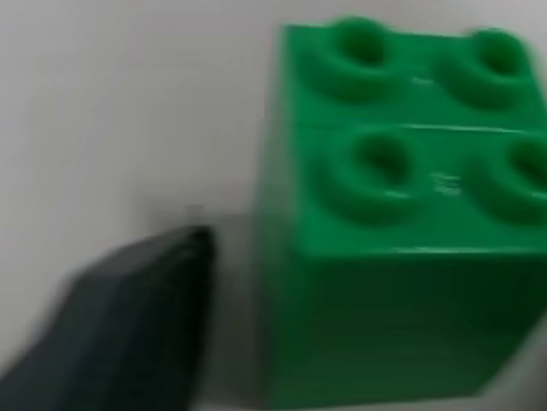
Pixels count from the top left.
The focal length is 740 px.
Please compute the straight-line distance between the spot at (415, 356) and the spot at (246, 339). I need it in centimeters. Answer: roughly 2.5cm
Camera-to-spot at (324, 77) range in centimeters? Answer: roughly 8.3cm
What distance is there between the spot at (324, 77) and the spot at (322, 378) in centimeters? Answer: roughly 3.5cm
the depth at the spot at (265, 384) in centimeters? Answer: roughly 9.1cm
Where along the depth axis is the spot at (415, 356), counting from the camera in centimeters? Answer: roughly 8.5cm
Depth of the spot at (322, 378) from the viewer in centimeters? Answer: roughly 8.7cm
